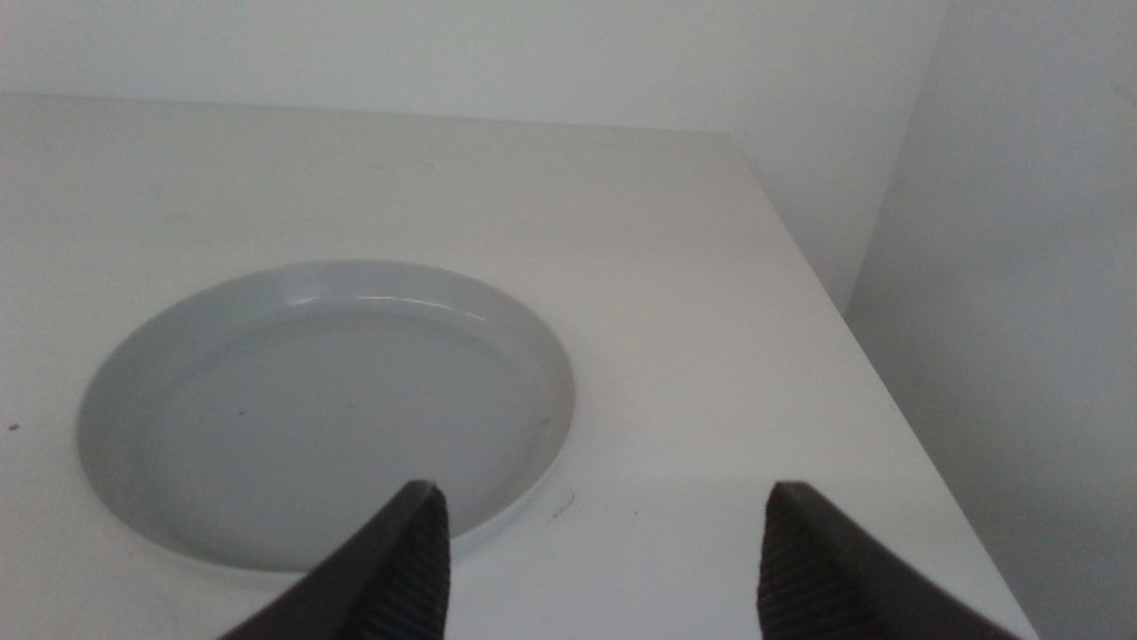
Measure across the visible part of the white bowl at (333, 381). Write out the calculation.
Real size: about 18.4 cm
Opposite edges: (79, 445), (572, 383)
Size in the image = sqrt((572 - 79)^2 + (445 - 383)^2) = 497 px
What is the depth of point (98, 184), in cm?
48.2
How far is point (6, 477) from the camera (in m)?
0.293
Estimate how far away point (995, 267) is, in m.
0.531
